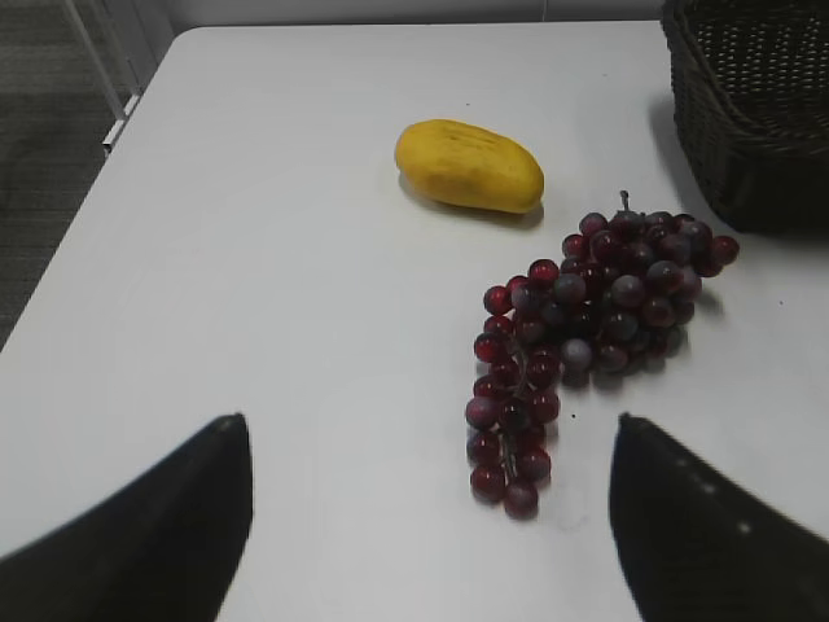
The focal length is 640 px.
Centering the tool tip on the grape located at (583,325) calls for a sideways translation of 0.10 m right.
Seen from the camera, the grape located at (583,325) lies at a depth of 0.38 m.
